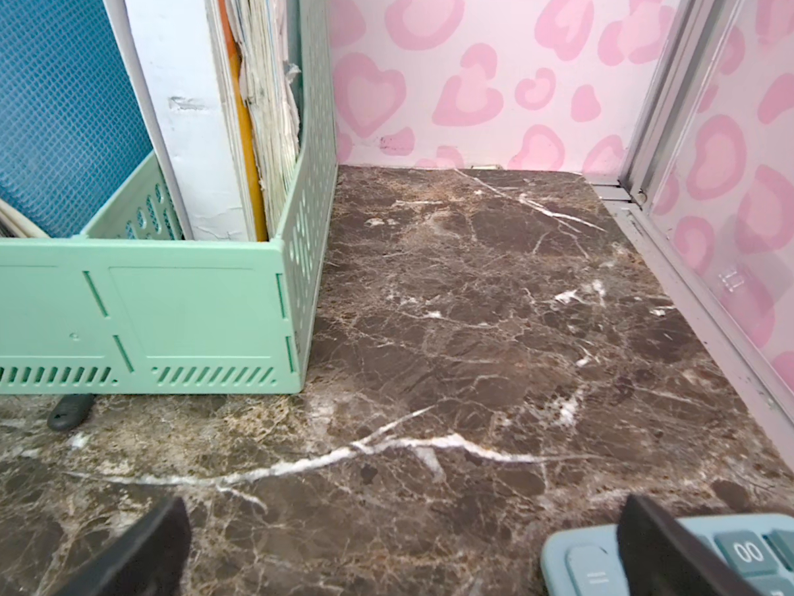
Locate a mint file organizer and estimate the distance from the camera (m). [33, 322], 0.207 m
Give a pixel on the pale blue calculator, and its distance along the optical axis in m. [749, 554], 0.175 m
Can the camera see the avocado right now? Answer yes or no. no
